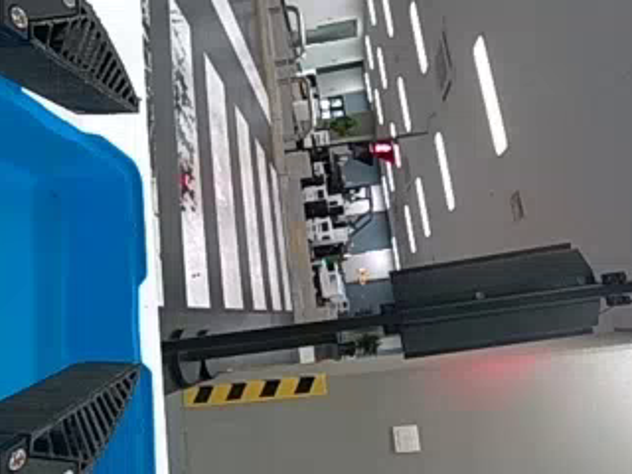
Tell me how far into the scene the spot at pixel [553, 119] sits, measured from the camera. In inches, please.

137.0 in.

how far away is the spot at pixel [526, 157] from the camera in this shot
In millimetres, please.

4017 mm.

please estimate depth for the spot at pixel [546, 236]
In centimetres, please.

383.8 cm.

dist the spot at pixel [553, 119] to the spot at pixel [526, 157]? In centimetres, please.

57.5 cm.

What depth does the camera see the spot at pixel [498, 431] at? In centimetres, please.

215.4 cm.

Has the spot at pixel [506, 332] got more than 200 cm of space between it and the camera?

No.

